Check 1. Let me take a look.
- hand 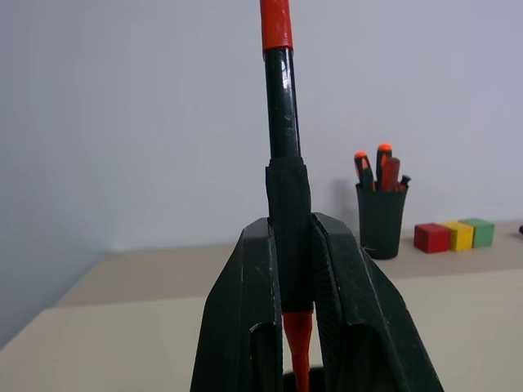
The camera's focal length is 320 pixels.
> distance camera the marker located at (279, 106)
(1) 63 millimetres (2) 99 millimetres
(2) 99 millimetres
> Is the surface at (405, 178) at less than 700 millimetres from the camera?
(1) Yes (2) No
(1) Yes
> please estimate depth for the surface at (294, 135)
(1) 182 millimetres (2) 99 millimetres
(2) 99 millimetres
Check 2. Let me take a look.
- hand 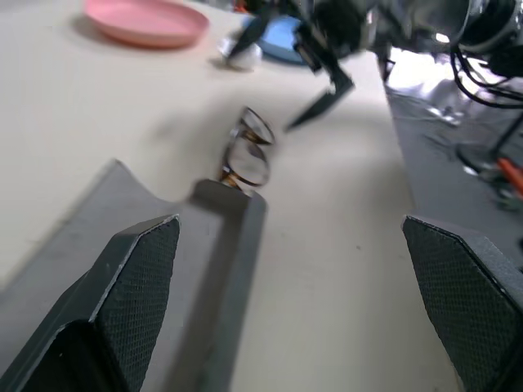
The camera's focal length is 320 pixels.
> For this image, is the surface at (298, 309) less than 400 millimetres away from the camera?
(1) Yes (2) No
(1) Yes
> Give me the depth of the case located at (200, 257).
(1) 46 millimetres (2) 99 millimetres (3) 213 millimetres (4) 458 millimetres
(3) 213 millimetres
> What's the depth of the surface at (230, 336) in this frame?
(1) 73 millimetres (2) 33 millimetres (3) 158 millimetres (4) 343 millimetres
(3) 158 millimetres
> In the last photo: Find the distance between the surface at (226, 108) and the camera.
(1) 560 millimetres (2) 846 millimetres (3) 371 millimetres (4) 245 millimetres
(3) 371 millimetres
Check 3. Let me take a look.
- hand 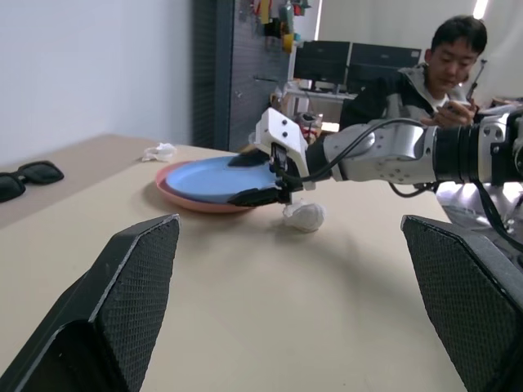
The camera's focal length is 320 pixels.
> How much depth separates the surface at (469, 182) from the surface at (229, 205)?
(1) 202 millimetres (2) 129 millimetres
(2) 129 millimetres
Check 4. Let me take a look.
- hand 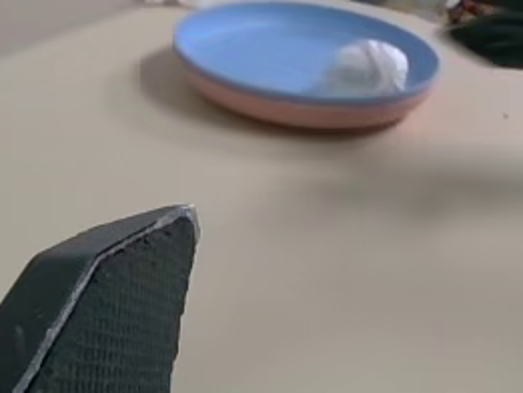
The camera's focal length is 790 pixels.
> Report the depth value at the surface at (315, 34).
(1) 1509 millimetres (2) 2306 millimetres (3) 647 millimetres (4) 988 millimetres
(3) 647 millimetres
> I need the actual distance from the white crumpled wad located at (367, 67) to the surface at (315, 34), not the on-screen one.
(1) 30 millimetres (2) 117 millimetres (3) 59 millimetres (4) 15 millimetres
(2) 117 millimetres
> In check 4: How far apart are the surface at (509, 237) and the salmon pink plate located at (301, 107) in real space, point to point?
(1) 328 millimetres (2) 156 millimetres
(2) 156 millimetres
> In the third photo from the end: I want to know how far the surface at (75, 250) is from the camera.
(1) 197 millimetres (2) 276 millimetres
(1) 197 millimetres
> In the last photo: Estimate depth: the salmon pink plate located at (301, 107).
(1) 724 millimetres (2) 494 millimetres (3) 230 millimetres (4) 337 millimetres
(2) 494 millimetres
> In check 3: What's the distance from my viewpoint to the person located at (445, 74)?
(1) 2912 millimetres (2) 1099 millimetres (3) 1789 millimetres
(2) 1099 millimetres
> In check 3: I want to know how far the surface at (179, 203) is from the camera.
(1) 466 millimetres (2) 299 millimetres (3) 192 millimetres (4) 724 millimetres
(1) 466 millimetres
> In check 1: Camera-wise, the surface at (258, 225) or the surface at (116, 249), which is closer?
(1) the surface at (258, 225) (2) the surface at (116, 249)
(1) the surface at (258, 225)
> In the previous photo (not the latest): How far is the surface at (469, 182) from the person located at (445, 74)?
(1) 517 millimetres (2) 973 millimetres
(2) 973 millimetres
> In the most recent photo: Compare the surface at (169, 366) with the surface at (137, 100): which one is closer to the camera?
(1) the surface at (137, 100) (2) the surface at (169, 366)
(2) the surface at (169, 366)
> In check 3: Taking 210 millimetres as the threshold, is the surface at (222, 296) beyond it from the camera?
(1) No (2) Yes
(2) Yes
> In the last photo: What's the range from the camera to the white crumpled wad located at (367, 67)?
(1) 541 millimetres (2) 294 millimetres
(1) 541 millimetres
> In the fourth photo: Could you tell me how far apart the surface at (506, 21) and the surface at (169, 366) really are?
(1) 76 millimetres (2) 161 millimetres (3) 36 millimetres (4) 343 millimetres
(4) 343 millimetres
